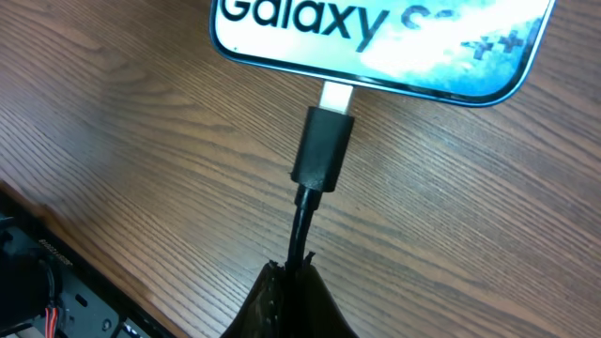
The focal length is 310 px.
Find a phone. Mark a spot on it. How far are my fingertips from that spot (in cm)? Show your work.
Where the fingertips would meet: pixel (296, 279), depth ≈ 9.5 cm
Phone: pixel (445, 51), depth ≈ 6.6 cm
Ahead = object depth − fingertip depth = 6.6 − 9.5 = -2.9 cm
Right of the fingertips ≈ 3.2 cm
Down from the fingertips ≈ -6.0 cm
Distance = √(ahead² + right² + down²) = √((-2.9)² + 3.2² + (-6.0)²) = 7.4 cm
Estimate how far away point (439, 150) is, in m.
0.25
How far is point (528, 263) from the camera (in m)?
0.23
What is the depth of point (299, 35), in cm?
7.4
